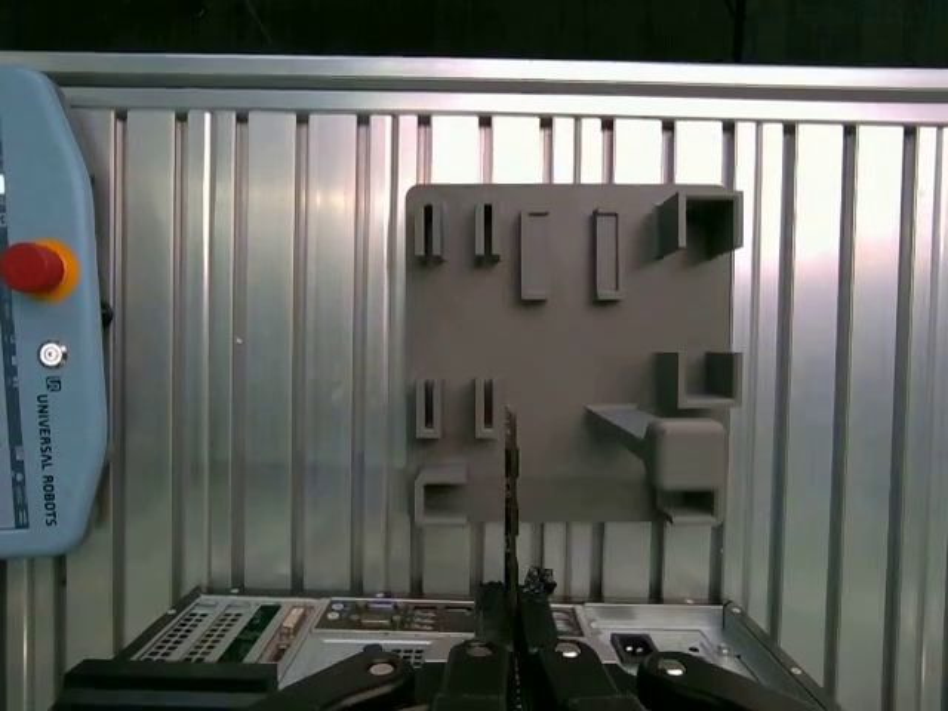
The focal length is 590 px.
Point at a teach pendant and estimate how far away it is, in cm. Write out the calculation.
Pixel: (46, 371)
Edge pixels: (54, 85), (54, 556)
Size in pixels = 556 - 85 = 471 px
Actual size ≈ 28.0 cm
Depth = focal length · actual size / size in pixels = 590 · 28.0 / 471 = 35.1 cm
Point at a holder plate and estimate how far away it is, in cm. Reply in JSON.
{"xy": [565, 339], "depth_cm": 37.3}
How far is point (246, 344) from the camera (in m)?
0.379
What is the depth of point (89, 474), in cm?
34.8
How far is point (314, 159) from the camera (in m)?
0.377
